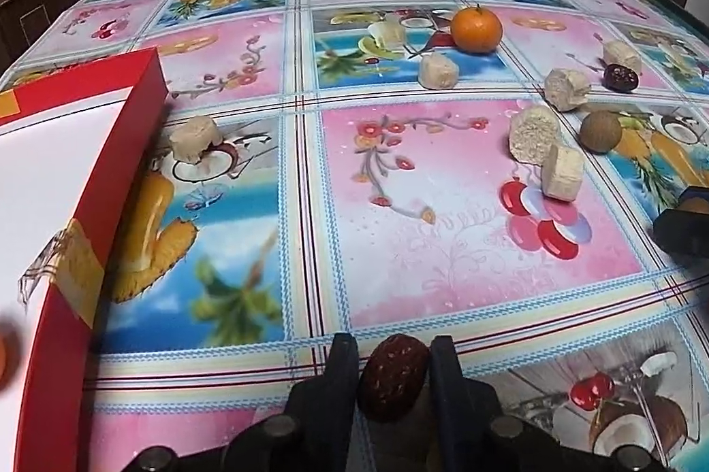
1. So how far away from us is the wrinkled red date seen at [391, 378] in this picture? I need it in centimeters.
Maybe 11.1 cm.
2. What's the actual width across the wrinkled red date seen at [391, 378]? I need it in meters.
Around 0.017 m across.
